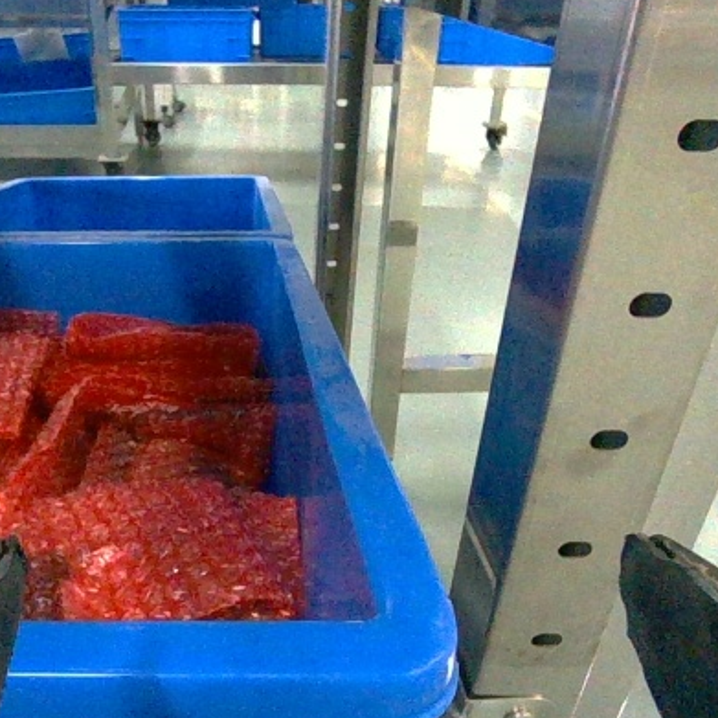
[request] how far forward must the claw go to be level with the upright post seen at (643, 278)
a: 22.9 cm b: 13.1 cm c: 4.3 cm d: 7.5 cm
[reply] b
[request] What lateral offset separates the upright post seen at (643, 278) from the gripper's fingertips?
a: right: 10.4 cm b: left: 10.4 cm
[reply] a
